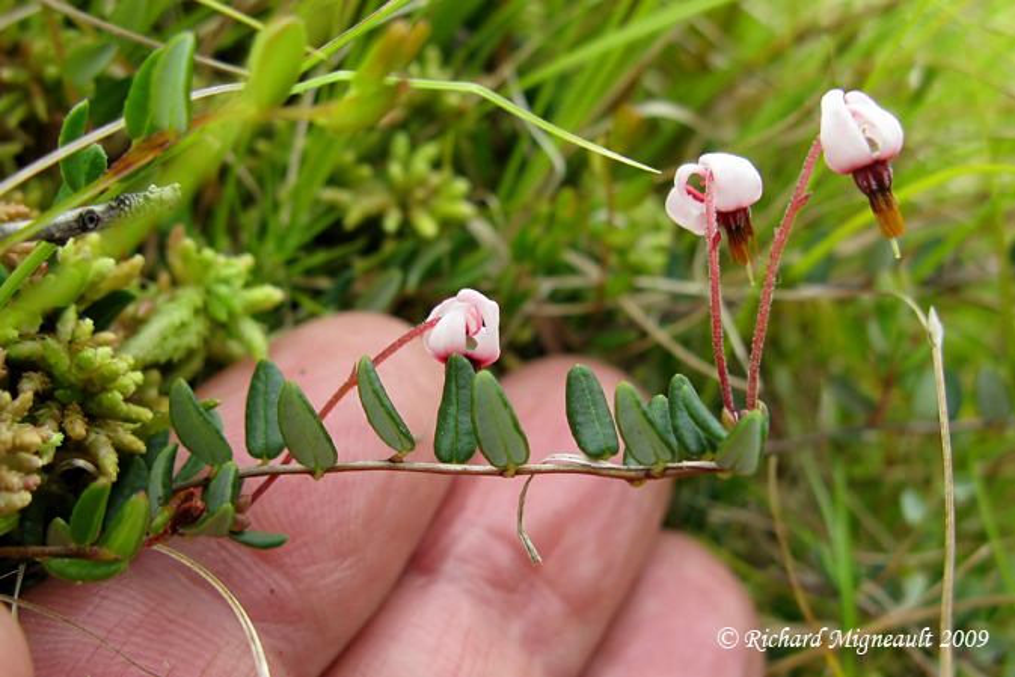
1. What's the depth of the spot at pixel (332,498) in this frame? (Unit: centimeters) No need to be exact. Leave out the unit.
9
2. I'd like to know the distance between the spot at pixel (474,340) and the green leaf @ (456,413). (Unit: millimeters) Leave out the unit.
6
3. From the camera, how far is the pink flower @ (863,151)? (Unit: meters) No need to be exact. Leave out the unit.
0.07
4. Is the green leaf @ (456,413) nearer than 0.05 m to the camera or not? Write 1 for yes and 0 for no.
0
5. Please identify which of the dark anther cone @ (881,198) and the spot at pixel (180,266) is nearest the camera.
dark anther cone @ (881,198)
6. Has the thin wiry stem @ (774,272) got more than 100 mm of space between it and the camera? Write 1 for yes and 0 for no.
0
